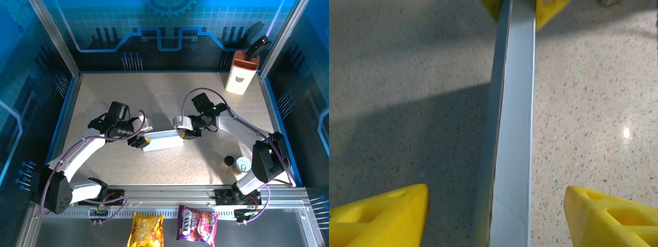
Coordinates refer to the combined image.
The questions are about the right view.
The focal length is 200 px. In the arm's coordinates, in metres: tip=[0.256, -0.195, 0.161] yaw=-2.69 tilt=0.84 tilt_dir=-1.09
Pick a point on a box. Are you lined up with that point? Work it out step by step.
Box: pixel (514, 128)
Going straight down, the gripper lands at: (496, 197)
Gap right in the image: about 0.010 m
Gap up in the image: about 0.037 m
Image right, in the arm's axes = (cos(yaw), sin(yaw)) = (cos(-2.69), sin(-2.69)) = (-0.900, -0.436)
Image up, in the arm's axes = (-sin(yaw), cos(yaw)) = (0.436, -0.900)
Move = gap right * image right + gap up * image up = 0.010 * (-0.900, -0.436) + 0.037 * (0.436, -0.900) = (0.007, -0.038) m
Target = tip + move = (0.256, -0.195) + (0.007, -0.038) = (0.263, -0.233) m
Distance to move = sqrt(0.007^2 + (-0.038)^2) = 0.039 m
Lined up (within 0.02 m)? 0.039 >= 0.02, so no
